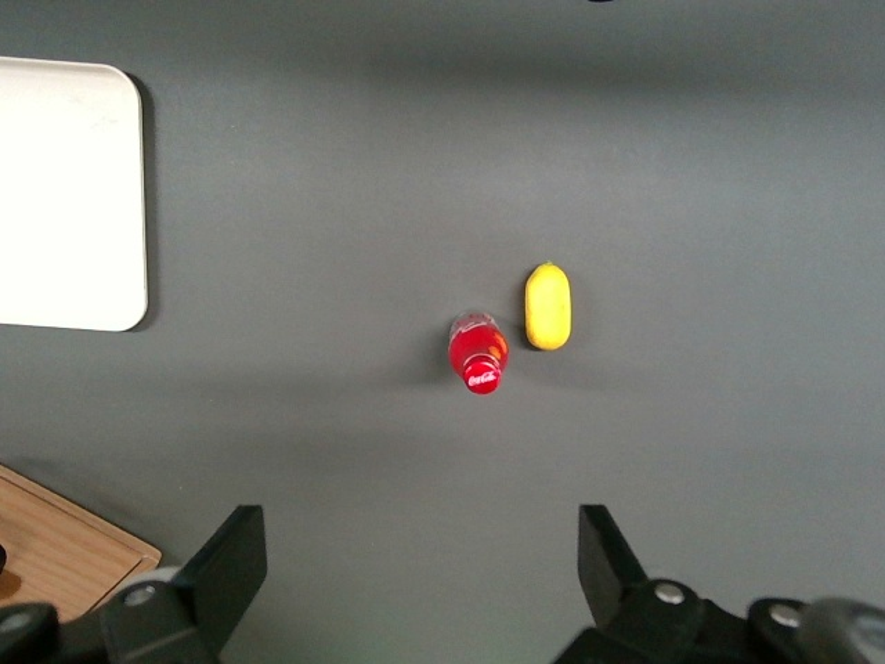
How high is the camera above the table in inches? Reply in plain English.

The camera is 22.4 inches above the table.

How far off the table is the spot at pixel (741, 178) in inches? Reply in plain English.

Measured up from the table, the spot at pixel (741, 178) is at 0.0 inches.

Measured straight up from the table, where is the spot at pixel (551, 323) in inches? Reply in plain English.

Relative to the table, the height of the spot at pixel (551, 323) is 1.9 inches.

